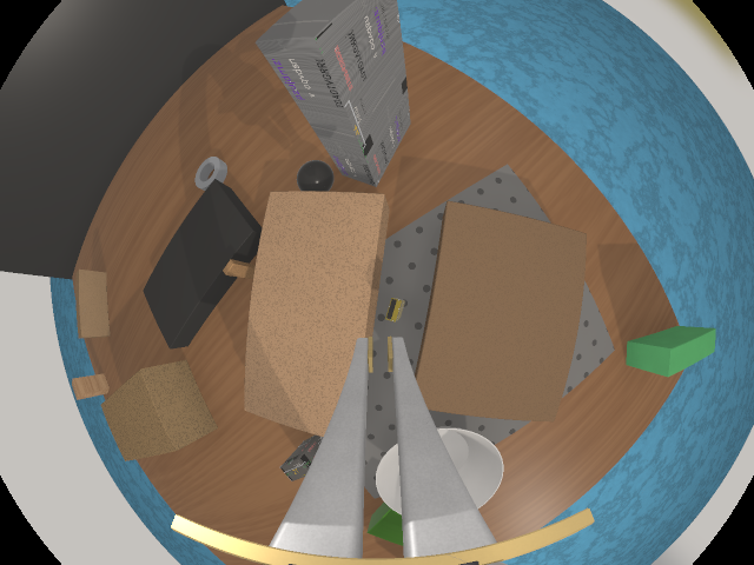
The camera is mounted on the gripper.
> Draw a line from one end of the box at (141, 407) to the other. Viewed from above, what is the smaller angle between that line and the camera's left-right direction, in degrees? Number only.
28
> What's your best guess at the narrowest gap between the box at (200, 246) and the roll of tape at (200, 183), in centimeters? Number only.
2.4
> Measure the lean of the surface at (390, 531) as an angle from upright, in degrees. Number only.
0
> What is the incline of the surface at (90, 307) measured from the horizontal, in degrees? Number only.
90
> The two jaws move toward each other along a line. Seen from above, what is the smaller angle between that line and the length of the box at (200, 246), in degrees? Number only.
43
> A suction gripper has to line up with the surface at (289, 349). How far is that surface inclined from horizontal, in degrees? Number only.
0
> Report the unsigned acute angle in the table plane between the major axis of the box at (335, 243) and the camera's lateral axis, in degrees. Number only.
82
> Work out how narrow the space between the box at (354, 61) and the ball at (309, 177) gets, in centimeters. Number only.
0.7
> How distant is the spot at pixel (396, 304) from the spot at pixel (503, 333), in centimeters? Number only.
9.8
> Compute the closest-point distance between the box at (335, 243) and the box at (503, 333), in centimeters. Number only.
4.9
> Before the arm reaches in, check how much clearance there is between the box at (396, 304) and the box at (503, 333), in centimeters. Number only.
2.4
